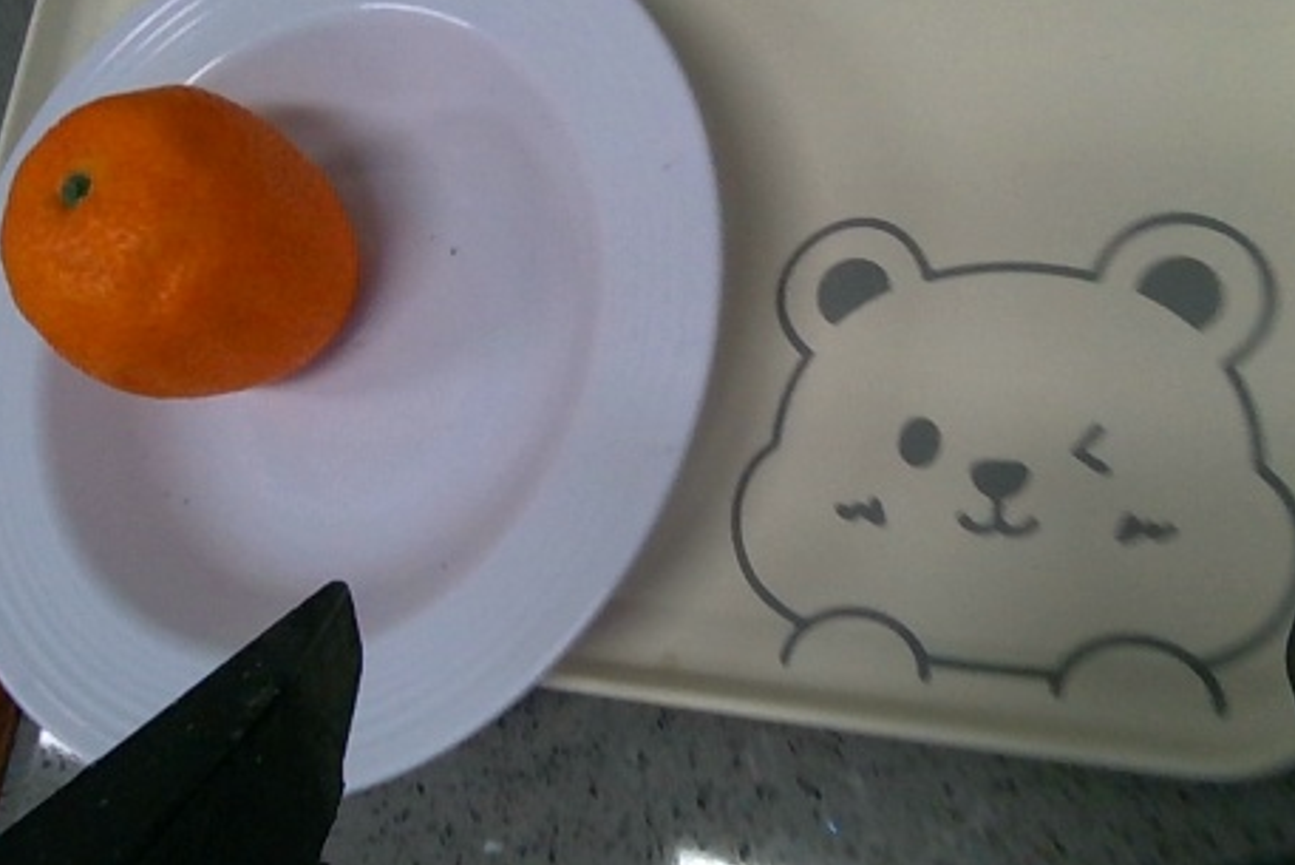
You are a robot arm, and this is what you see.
To slip past the orange at (179, 253) without contact, should the gripper travel along the right or left part of the frame?
right

With pixel x increasing to the right, is the image centre's x minus the orange at (179, 253)'s x-coordinate negative or positive?
positive

